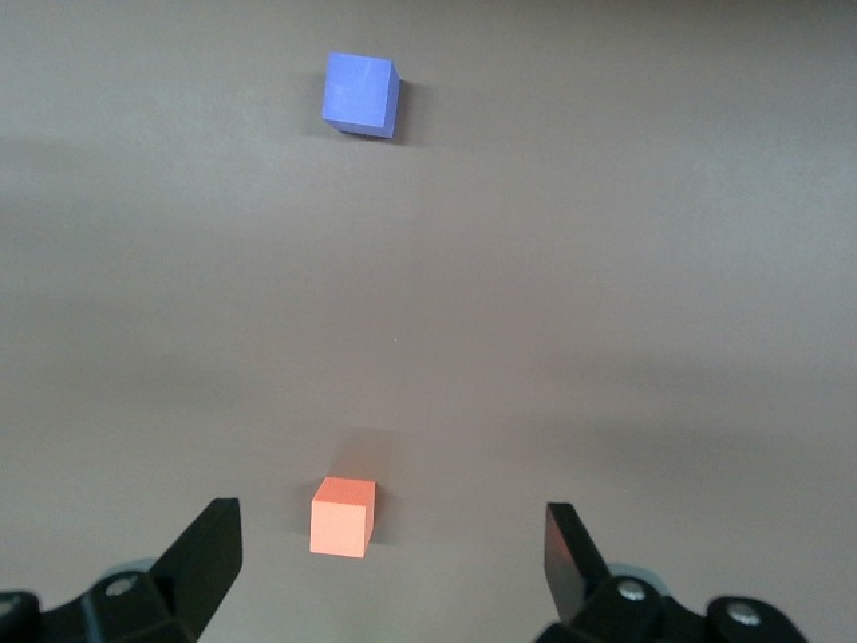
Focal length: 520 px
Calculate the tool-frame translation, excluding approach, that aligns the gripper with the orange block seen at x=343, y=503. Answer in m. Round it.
left: 0.08 meters; down: 0.18 meters

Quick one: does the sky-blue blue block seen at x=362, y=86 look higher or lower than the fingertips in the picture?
higher

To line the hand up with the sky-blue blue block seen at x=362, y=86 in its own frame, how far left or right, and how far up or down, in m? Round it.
left: 0.05 meters; up: 0.24 meters

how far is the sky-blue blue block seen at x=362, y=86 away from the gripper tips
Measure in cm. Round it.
~42 centimeters

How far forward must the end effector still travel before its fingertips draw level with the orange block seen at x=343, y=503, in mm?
~388 millimeters

